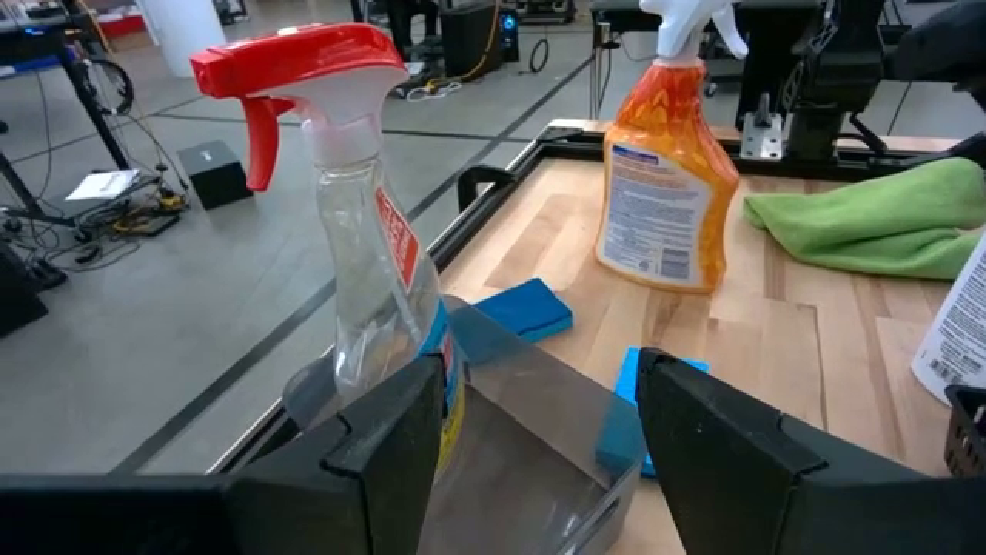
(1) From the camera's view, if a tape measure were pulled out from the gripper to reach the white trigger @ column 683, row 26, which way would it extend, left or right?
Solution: Right
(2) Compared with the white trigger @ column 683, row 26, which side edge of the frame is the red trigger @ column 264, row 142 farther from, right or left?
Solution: Right
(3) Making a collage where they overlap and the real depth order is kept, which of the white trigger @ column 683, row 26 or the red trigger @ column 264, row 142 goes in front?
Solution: The red trigger
